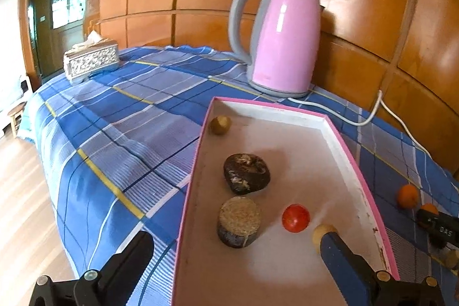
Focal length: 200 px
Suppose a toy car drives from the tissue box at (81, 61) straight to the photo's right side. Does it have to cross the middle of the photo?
Yes
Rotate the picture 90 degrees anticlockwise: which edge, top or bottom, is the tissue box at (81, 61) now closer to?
Bottom
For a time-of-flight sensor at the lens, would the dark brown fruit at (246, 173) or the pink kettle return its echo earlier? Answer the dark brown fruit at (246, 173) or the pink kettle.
The dark brown fruit
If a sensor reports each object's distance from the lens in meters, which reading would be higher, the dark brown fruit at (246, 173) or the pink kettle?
The pink kettle
